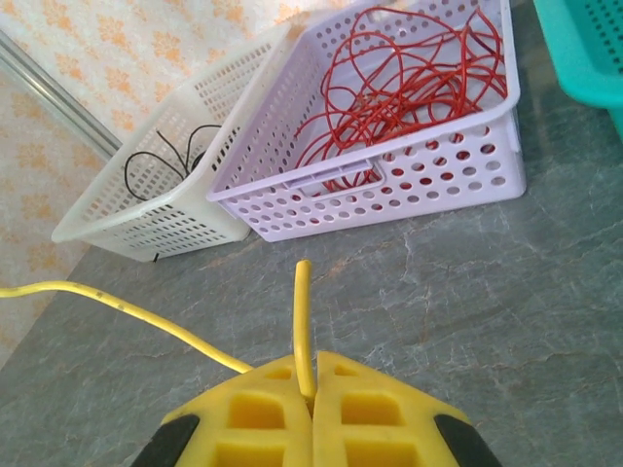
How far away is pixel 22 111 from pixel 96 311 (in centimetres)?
45.7

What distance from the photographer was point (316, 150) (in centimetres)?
43.9

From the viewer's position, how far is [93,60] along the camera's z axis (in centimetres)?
66.7

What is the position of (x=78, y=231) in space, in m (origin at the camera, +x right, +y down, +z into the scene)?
(-0.250, 0.001, 0.398)

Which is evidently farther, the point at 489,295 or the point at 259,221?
the point at 259,221

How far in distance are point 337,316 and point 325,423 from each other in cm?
22.4

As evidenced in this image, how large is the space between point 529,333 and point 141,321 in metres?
0.382

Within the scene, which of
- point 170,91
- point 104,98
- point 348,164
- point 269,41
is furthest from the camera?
point 104,98

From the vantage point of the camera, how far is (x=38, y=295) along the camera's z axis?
66.8cm

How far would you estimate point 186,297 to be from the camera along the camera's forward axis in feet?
1.328

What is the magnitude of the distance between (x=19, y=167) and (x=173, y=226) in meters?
0.492

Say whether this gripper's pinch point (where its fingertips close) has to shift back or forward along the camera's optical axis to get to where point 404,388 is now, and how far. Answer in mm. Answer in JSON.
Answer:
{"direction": "back", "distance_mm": 21}

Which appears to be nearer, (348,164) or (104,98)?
(348,164)

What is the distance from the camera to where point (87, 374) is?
41.2 centimetres

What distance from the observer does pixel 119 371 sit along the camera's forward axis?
0.384 m

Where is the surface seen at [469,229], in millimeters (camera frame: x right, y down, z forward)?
(109, -1, 269)

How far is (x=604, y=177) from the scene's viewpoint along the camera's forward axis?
0.239m

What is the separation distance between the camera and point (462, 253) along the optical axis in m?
0.259

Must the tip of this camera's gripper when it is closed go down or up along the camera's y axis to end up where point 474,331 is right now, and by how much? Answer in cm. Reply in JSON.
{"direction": "down", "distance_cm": 2.4}

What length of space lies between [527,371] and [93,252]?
667 mm

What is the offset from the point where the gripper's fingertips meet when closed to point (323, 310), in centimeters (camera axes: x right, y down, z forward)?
(0.6, 2.7, 19.9)

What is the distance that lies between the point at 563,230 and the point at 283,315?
0.207m

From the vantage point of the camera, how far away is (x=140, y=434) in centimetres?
31.1

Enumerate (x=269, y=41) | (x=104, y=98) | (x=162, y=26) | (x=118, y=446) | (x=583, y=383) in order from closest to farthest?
(x=583, y=383) → (x=118, y=446) → (x=269, y=41) → (x=162, y=26) → (x=104, y=98)

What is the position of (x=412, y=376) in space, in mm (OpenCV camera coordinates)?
(57, 86, 224)

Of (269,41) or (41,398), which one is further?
(269,41)

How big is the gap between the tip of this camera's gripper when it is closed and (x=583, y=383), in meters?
0.157
